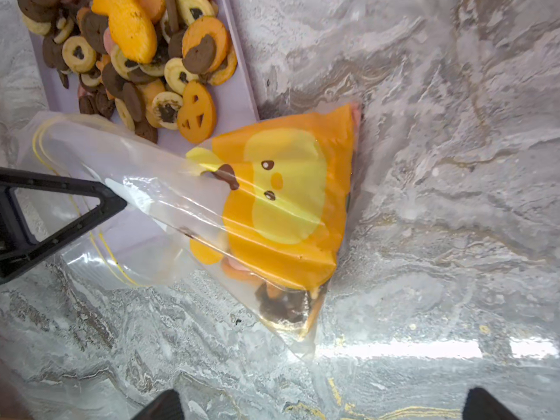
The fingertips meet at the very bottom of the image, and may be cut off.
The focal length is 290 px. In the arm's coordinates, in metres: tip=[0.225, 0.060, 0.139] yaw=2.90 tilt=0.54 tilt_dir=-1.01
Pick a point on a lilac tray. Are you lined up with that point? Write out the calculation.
Lilac tray: pixel (236, 111)
Spot straight below the gripper: (391, 296)
Gap right in the image ≈ -0.133 m
Gap up in the image ≈ 0.138 m
Image right, in the arm's axes = (cos(yaw), sin(yaw)) = (cos(2.90), sin(2.90)) = (-0.971, 0.239)
Image up, in the arm's axes = (-sin(yaw), cos(yaw)) = (-0.239, -0.971)
Move = gap right * image right + gap up * image up = -0.133 * (-0.971, 0.239) + 0.138 * (-0.239, -0.971) = (0.096, -0.166) m
New position = tip + move = (0.225, 0.060) + (0.096, -0.166) = (0.321, -0.106) m
Distance to move = sqrt(0.096^2 + (-0.166)^2) = 0.192 m
Lined up (within 0.02 m)? 0.192 >= 0.02, so no
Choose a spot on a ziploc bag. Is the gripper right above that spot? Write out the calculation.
Ziploc bag: pixel (245, 203)
Spot straight below the gripper: (391, 296)
Gap right in the image ≈ -0.080 m
Gap up in the image ≈ 0.064 m
Image right, in the arm's axes = (cos(yaw), sin(yaw)) = (cos(2.90), sin(2.90)) = (-0.971, 0.239)
Image up, in the arm's axes = (-sin(yaw), cos(yaw)) = (-0.239, -0.971)
Move = gap right * image right + gap up * image up = -0.080 * (-0.971, 0.239) + 0.064 * (-0.239, -0.971) = (0.062, -0.081) m
New position = tip + move = (0.225, 0.060) + (0.062, -0.081) = (0.287, -0.021) m
Distance to move = sqrt(0.062^2 + (-0.081)^2) = 0.102 m
Lined up (within 0.02 m)? 0.102 >= 0.02, so no
